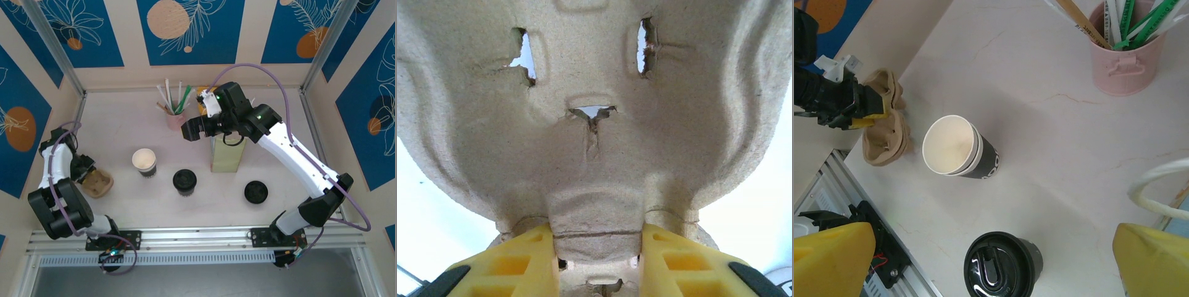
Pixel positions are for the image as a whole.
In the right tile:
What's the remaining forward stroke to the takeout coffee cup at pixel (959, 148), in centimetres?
31.5 centimetres.
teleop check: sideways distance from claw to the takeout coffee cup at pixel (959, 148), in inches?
2.3 inches left.
